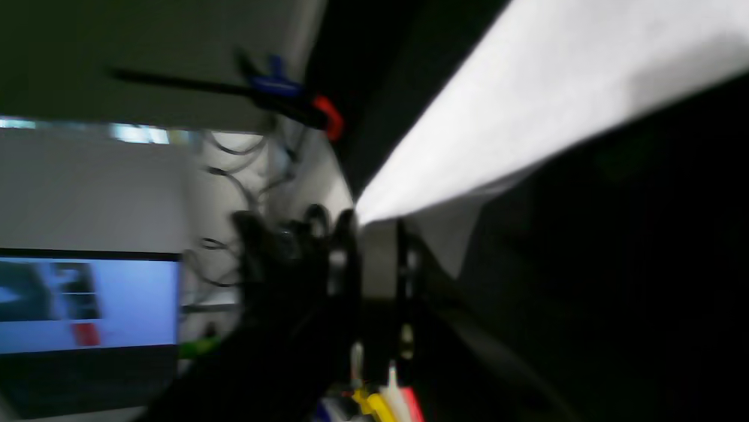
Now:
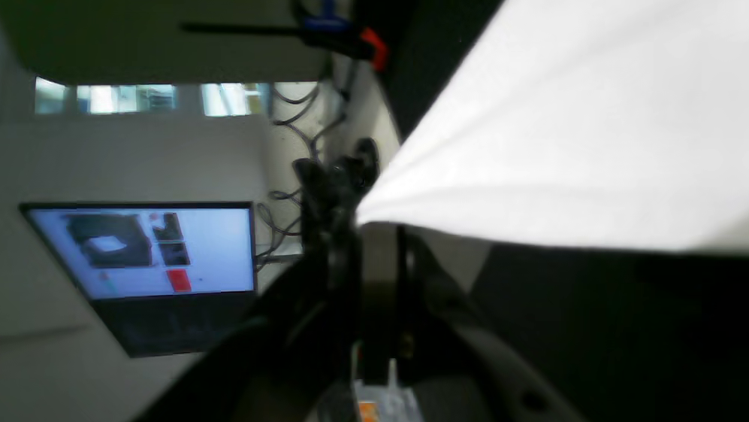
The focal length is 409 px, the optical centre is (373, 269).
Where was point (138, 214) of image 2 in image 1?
[38, 263]
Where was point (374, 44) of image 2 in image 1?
[328, 113]
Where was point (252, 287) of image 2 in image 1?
[174, 340]
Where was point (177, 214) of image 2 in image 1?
[87, 264]
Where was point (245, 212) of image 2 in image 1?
[170, 264]
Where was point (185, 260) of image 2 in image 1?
[94, 313]
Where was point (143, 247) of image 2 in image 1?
[42, 299]
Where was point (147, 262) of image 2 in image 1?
[46, 315]
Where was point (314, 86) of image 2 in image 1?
[258, 139]
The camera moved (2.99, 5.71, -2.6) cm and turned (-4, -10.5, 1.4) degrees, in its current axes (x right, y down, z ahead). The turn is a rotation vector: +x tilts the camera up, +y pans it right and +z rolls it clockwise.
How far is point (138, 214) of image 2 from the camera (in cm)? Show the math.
Same point in image 1: (38, 263)
Lens distortion: small
Corrected for the turn = (38, 263) rotated by (4, 10.5, -1.4) degrees = (147, 243)
Shift in y = 243 - 214 = 29 px
Pixels from centre = 243 - 269 = -26 px
Depth = (focal length * move down - pixels from centre * move ahead) / shift = (409 * 5.71 - (-26) * (-2.6)) / 29 = (2335.39 - 67.6) / 29 = 2267.79 / 29 = 78.2 cm
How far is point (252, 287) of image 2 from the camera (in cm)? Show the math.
Same point in image 1: (174, 340)
Lens distortion: small
Corrected for the turn = (174, 340) rotated by (4, 10.5, -1.4) degrees = (263, 311)
Shift in y = 311 - 287 = 24 px
Pixels from centre = 311 - 269 = 42 px
Depth = (focal length * move down - pixels from centre * move ahead) / shift = (409 * 5.71 - 42 * (-2.6)) / 24 = (2335.39 - (-109.2)) / 24 = 2444.59 / 24 = 101.9 cm
